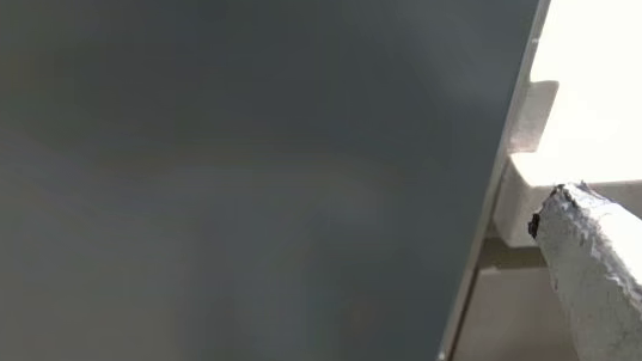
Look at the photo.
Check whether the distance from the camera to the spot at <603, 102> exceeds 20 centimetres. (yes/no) Yes.
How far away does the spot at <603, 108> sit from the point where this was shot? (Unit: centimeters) The depth is 39.8 centimetres.
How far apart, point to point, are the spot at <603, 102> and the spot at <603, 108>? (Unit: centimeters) Around 0.5 centimetres, point to point.
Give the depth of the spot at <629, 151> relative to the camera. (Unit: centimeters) Its depth is about 37.1 centimetres.
